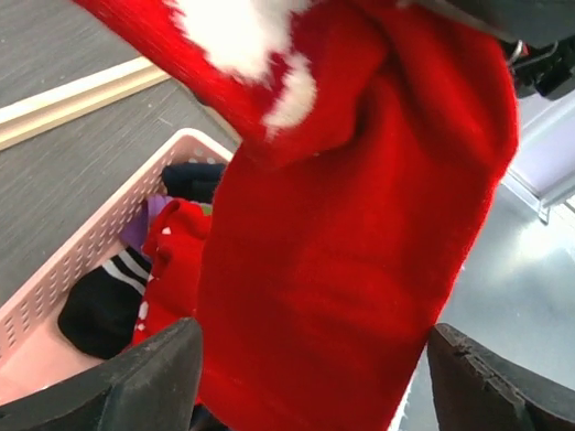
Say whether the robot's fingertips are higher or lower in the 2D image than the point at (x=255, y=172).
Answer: lower
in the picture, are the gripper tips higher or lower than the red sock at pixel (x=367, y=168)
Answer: lower
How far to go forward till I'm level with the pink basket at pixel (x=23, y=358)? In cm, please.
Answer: 10.2 centimetres
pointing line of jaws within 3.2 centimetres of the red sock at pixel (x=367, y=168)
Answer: no
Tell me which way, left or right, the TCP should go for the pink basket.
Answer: left
